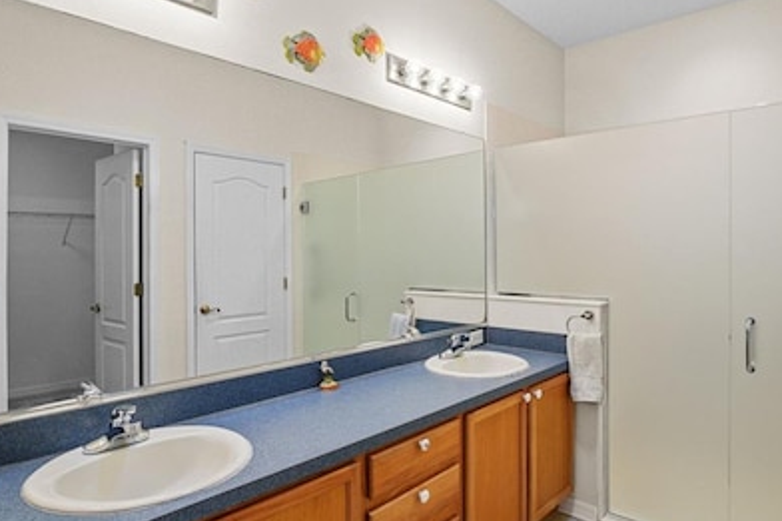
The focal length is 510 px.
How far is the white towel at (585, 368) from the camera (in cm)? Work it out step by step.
Edge pixels: (584, 333), (587, 403)
True span ≈ 33.3 cm
Apparent span = √((587 − 584)² + (403 − 333)²) = 70 px
Depth = focal length × true span ÷ apparent span = 510 × 33.3 ÷ 70 = 242.6 cm
